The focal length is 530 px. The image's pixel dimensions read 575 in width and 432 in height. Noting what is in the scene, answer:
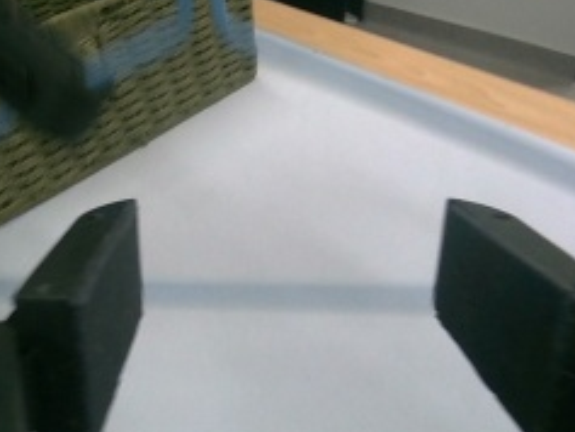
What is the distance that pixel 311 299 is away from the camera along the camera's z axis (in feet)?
1.04

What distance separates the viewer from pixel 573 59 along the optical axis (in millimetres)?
1603

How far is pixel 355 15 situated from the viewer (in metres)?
1.84

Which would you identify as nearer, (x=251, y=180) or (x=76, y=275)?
(x=76, y=275)

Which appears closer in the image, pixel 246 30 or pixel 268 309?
pixel 268 309

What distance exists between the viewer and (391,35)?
70.63 inches

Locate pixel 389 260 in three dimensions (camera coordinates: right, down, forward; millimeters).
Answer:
(63, 28, 338)

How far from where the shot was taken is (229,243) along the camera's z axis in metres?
0.35

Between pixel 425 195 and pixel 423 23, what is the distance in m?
1.56

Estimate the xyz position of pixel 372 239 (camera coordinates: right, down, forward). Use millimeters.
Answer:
(55, 15, 352)

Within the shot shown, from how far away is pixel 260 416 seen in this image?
266mm

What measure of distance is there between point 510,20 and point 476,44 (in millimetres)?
118

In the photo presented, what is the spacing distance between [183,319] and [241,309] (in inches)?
1.38

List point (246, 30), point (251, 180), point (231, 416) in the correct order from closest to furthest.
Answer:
point (231, 416) → point (251, 180) → point (246, 30)

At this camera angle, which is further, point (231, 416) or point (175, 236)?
point (175, 236)

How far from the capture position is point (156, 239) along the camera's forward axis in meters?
0.35

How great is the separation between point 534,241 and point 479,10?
1.78 m

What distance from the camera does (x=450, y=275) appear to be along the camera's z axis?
0.328 ft

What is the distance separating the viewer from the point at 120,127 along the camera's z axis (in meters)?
0.40

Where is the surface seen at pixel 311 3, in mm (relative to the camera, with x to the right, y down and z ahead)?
(67, -615, 1535)

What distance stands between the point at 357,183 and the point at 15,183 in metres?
0.24

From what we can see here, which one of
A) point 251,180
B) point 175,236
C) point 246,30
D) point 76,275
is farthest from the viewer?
point 246,30

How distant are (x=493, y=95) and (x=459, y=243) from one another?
45.3 centimetres
